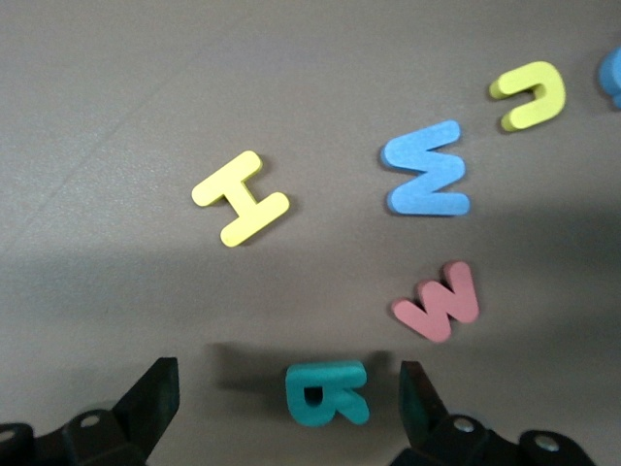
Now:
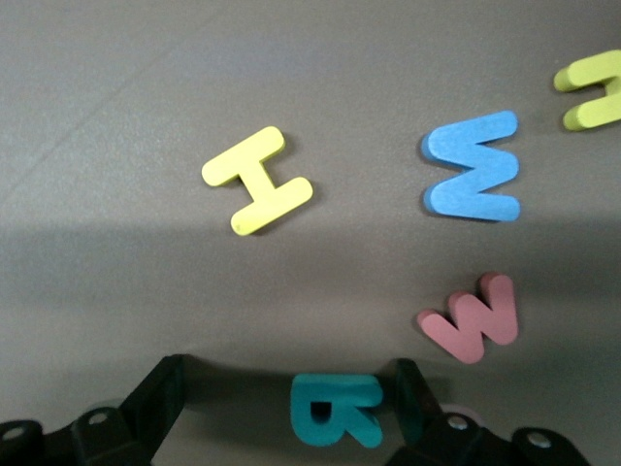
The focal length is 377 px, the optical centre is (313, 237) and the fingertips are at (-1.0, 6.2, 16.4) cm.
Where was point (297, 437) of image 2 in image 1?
[293, 419]
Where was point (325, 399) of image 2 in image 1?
[316, 384]
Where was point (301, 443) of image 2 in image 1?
[297, 423]
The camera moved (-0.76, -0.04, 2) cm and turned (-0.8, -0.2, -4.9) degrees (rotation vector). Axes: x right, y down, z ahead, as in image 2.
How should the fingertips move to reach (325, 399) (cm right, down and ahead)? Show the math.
Same point in image 1: (316, 384)
Lens distortion: small
Corrected for the turn = (316, 384) rotated by (0.8, 0.2, 4.9) degrees = (305, 378)
Shift in y = 378 - 399 = -21 px
Pixels from centre = 378 - 237 = 141 px
Depth = (focal length * move down - pixels from centre * move ahead) / shift = (377 * (-0.04) - 141 * 2) / (-21) = (-15.08 - 282) / (-21) = -297.08 / (-21) = 14.1 cm
Right of the camera = (x - centre x) * depth / focal length = (325 - 313) * 14.1 / 377 = 0.4 cm
Down from the camera = (y - centre y) * depth / focal length = (399 - 237) * 14.1 / 377 = 6.1 cm
Offset = (right, down, depth) - fingertips = (0.4, 6.1, 14.1) - (-1.0, 6.2, 16.4) = (1.4, -0.1, -2.3) cm
If I closed now, would that point be between the fingertips? yes
